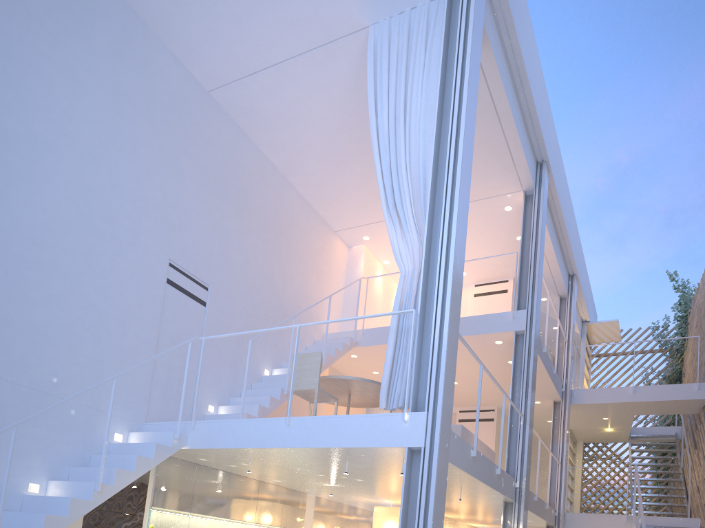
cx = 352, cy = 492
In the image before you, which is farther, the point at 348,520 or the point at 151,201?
the point at 348,520

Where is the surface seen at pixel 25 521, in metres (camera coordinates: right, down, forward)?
(-1.49, 0.14, 2.59)

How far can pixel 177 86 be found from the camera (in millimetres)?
3599

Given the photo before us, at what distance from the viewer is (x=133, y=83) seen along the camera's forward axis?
10.9 ft

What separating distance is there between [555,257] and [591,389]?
4.66 ft

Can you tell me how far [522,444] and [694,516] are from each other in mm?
2696

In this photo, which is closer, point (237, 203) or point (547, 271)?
point (237, 203)

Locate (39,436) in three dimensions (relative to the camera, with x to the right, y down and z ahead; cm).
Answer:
(-159, -28, 287)

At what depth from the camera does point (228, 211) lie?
4.05 m

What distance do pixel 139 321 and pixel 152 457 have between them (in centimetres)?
92

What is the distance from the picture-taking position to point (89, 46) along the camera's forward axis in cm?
305

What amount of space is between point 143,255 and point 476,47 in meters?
2.12

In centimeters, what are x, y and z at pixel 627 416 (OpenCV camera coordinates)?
(305, -84, 628)

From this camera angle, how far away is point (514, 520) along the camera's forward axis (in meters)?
4.17

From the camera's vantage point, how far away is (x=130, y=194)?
3.31 m

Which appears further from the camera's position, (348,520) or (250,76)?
(348,520)

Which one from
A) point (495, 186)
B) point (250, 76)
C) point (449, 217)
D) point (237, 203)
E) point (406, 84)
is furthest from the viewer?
point (495, 186)

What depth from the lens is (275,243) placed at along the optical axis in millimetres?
4537

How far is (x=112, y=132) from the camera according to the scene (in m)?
3.20

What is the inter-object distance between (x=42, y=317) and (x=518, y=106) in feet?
11.2

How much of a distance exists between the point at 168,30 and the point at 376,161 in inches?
64.1

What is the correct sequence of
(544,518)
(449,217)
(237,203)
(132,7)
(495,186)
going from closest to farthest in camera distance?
(449,217), (132,7), (237,203), (495,186), (544,518)

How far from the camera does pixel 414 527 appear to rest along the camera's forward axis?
102 inches
